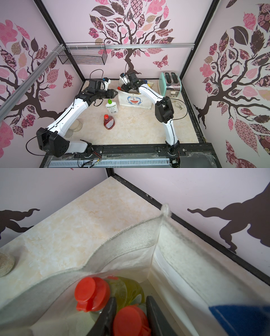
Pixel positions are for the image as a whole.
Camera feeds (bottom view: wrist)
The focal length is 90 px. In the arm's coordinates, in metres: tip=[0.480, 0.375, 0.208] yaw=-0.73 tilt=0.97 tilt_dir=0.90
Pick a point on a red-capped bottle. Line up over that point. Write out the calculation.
Red-capped bottle: at (130, 320)
Spot straight below the gripper: (132, 302)
Gap right in the picture: about 0.001 m
Gap up in the picture: about -0.011 m
Picture right, in the arm's axes = (cos(yaw), sin(yaw)) = (cos(-0.73), sin(-0.73)) = (0.745, -0.667)
Picture up, in the arm's axes = (-sin(yaw), cos(yaw)) = (0.667, 0.745)
Move = gap right * picture right + gap up * picture up = 0.001 * (0.745, -0.667) + (-0.011) * (0.667, 0.745) = (-0.007, -0.009) m
New position = tip + move = (0.480, 0.375) + (-0.007, -0.009) = (0.473, 0.366) m
Length of the move = sqrt((-0.007)^2 + (-0.009)^2) = 0.011 m
Lined up before moving (within 0.02 m)? 0.011 < 0.02, so yes
